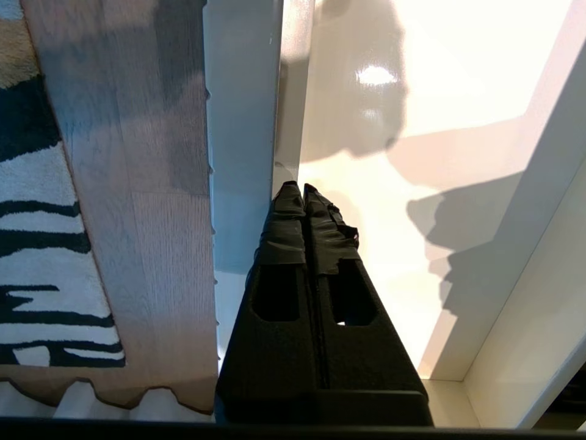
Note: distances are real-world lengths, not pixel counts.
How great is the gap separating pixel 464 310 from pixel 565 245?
9.2cm

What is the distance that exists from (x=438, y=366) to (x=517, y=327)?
0.291ft

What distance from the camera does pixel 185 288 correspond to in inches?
27.18

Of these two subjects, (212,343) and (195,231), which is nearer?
(195,231)

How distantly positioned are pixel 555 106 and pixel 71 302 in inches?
29.40

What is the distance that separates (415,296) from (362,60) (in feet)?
0.625

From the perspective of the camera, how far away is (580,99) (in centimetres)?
23.1

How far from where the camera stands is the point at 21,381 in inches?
31.96

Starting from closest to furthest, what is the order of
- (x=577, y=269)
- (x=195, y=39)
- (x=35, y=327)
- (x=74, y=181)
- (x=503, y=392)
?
(x=577, y=269) → (x=503, y=392) → (x=195, y=39) → (x=74, y=181) → (x=35, y=327)

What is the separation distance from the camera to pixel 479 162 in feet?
0.825

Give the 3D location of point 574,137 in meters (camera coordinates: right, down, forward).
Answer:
(0.165, -0.049, 0.245)

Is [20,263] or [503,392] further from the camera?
[20,263]

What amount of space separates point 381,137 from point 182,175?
0.395m

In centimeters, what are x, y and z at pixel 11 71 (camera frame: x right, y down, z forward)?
(-35.3, -18.5, 46.4)

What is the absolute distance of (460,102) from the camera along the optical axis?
22.7 centimetres

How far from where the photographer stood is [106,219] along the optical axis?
0.598 meters

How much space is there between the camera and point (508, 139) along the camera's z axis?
0.800 feet

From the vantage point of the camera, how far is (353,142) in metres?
0.234

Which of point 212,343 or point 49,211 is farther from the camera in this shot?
point 212,343

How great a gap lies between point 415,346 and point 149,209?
42.8cm

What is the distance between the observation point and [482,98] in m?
0.227

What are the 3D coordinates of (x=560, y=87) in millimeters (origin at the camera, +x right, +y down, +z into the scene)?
(145, -72, 226)

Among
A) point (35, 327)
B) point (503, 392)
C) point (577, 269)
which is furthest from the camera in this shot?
point (35, 327)
